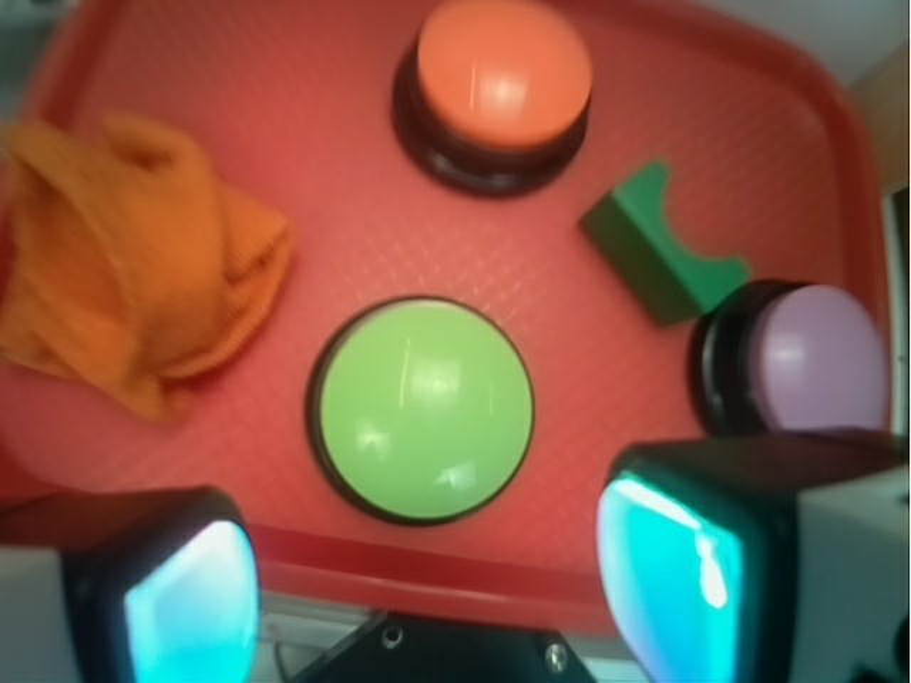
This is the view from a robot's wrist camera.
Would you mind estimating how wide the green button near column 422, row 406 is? ~7.5cm
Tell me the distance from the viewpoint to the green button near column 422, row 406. ~15.0cm
